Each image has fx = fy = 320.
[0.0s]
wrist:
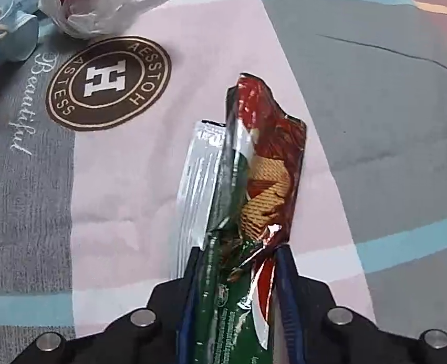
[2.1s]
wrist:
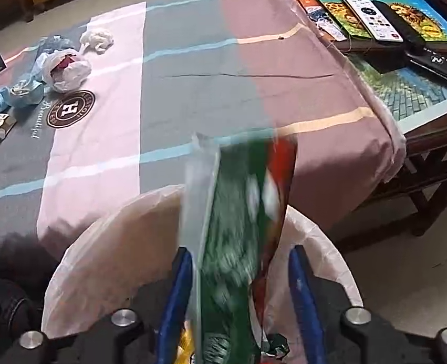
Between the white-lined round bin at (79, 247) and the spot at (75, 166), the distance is 12 cm.
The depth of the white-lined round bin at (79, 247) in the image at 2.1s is 29 cm.
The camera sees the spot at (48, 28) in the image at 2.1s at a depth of 179 cm.
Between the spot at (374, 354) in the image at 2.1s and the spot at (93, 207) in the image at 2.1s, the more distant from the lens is the spot at (93, 207) in the image at 2.1s.
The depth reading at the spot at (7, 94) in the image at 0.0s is 18 cm.
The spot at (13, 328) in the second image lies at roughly 27 cm from the camera.
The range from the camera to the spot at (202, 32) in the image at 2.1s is 50 cm.
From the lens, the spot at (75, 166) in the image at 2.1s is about 36 cm away.
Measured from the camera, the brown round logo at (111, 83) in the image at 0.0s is 18 cm away.
